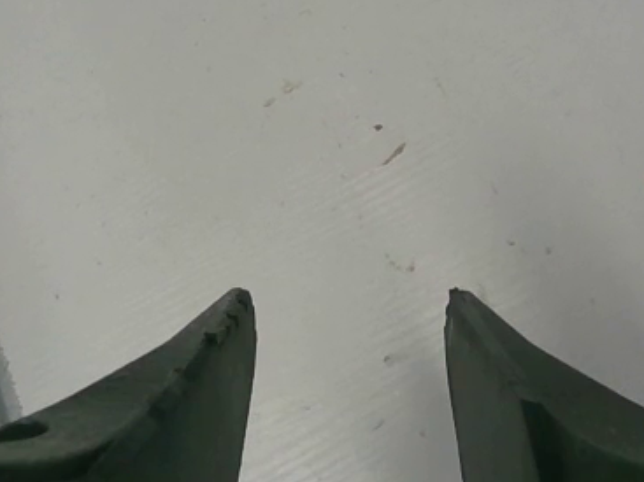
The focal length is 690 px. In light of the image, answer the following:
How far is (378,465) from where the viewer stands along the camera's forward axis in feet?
1.003

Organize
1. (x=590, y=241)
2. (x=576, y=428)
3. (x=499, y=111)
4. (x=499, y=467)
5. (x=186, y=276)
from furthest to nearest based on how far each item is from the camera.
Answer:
(x=186, y=276) → (x=499, y=111) → (x=590, y=241) → (x=499, y=467) → (x=576, y=428)

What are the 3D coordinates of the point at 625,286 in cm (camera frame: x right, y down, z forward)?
(13.2, 2.0, 29.0)

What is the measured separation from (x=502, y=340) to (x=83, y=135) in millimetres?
325

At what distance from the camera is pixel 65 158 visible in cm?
38.3

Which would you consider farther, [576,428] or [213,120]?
[213,120]

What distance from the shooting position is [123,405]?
0.087 meters

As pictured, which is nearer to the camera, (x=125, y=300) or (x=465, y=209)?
(x=465, y=209)

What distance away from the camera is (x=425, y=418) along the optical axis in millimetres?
304

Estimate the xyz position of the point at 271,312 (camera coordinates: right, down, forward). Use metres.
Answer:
(-0.024, 0.035, 0.333)

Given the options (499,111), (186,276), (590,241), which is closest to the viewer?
(590,241)

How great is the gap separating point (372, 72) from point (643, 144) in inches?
5.25

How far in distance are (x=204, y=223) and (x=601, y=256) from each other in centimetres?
19.2

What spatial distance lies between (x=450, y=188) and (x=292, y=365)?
112 mm

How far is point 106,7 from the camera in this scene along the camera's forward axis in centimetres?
39.6

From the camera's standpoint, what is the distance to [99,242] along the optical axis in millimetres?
367

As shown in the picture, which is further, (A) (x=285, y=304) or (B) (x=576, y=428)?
(A) (x=285, y=304)

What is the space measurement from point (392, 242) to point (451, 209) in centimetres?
3.2

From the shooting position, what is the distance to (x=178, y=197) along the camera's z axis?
360 millimetres

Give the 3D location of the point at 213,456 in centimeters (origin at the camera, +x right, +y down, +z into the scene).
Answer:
(-1.6, 3.3, 10.6)

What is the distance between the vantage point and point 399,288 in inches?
12.53

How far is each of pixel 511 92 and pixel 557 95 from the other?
0.021 meters

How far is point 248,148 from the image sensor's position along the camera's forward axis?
0.354 metres
